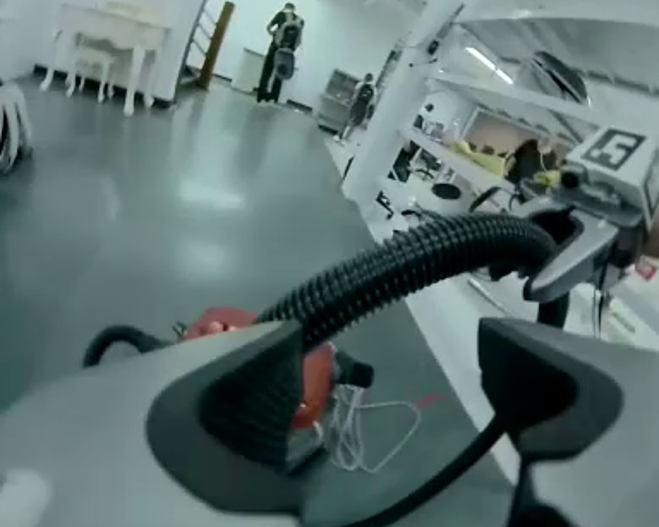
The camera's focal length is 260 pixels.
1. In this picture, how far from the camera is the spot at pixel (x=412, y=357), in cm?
108.1 centimetres
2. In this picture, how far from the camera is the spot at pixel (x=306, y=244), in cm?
147.3 centimetres
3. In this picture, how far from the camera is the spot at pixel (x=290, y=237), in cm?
147.3 centimetres
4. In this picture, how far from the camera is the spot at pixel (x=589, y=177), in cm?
16.1 centimetres
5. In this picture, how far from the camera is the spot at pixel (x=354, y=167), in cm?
196.1 centimetres
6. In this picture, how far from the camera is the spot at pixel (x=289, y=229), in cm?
152.4 centimetres
